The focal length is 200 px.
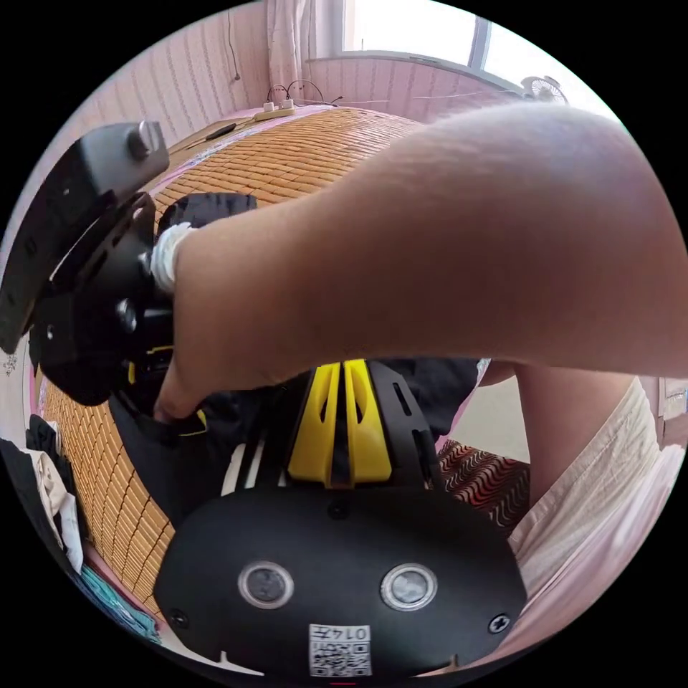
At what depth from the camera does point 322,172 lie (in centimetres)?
29.5

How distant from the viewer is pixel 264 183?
288 mm

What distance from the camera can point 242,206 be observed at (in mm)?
243

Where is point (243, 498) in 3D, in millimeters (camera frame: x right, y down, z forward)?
(-31, 44, 46)

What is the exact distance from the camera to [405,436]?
7.2 centimetres

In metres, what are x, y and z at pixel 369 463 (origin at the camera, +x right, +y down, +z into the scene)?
(0.007, 0.040, 0.064)

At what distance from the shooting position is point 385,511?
4.5 centimetres

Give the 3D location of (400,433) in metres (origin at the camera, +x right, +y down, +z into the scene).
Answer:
(0.020, 0.032, 0.073)

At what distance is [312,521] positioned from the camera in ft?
0.14

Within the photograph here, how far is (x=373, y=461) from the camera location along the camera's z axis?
0.07m

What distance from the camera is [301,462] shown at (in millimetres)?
63

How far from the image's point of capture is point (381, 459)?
0.213 ft

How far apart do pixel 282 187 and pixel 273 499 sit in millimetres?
421
